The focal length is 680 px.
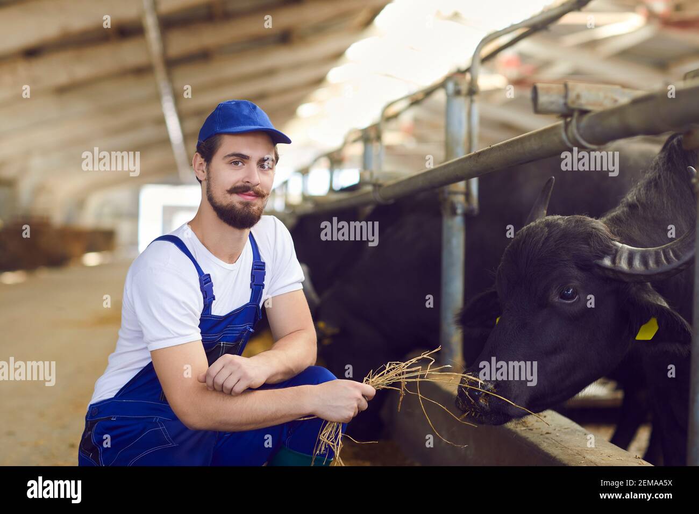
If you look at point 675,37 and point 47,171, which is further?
point 47,171

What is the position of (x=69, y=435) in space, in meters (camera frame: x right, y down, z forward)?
(-1.27, 0.81, 3.06)

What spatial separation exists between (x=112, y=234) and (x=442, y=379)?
21.0 metres

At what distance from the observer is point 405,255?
378 cm

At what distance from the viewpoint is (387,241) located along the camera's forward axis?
3.97m

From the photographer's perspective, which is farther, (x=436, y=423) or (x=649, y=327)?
(x=436, y=423)

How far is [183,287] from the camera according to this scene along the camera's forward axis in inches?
70.1

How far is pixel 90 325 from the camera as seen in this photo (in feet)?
20.6

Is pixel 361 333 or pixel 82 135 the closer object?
pixel 361 333

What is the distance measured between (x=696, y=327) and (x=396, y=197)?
1805 millimetres

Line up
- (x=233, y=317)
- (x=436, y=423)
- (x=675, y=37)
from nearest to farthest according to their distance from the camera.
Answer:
(x=233, y=317) → (x=436, y=423) → (x=675, y=37)

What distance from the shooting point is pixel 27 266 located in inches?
504

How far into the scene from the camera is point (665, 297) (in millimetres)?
2227

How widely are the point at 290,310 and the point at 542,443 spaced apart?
2.91 ft

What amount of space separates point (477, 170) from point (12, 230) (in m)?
12.1

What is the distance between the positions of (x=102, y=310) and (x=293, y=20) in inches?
231

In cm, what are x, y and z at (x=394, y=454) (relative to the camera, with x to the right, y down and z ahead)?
(21, 92, 315)

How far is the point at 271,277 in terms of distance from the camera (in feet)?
6.91

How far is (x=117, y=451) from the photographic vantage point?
184 cm

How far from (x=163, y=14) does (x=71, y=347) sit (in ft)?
20.4

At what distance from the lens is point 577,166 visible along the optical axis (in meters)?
3.20

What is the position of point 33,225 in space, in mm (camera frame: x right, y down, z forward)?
(-6343, -642, 13562)

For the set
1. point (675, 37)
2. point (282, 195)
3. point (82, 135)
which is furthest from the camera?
point (82, 135)
